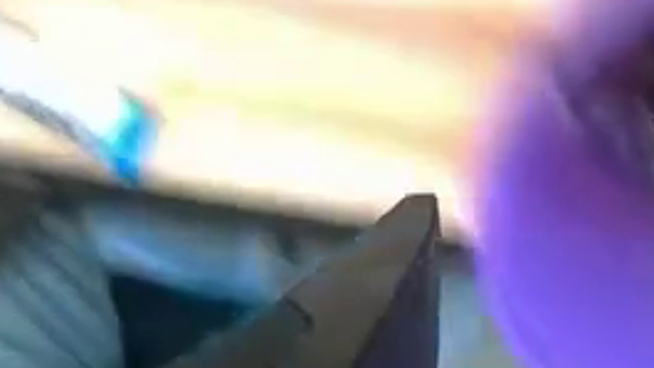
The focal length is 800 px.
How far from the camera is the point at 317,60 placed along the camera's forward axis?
31.2 centimetres

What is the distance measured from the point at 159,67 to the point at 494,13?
13.5 centimetres

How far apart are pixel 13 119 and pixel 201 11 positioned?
0.101m

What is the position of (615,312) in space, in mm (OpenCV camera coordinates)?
(88, 40, 238)

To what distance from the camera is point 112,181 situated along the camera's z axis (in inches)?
14.25

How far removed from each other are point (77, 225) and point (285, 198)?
0.304ft

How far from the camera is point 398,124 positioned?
0.317 m

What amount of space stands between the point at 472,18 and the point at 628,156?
0.076 metres

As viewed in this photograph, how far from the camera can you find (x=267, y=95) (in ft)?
1.064

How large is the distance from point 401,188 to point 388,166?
11 mm

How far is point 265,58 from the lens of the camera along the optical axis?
0.317 meters

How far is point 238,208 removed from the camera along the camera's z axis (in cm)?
35.4

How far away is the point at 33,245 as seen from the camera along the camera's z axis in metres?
0.363

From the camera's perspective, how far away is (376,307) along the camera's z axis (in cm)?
7.4

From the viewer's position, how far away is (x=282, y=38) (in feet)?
1.019

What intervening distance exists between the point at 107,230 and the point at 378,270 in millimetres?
311

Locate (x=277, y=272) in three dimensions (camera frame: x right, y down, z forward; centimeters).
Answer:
(-1.9, 3.7, 36.4)

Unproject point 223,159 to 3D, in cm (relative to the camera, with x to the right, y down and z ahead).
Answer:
(-4.0, -1.1, 34.4)
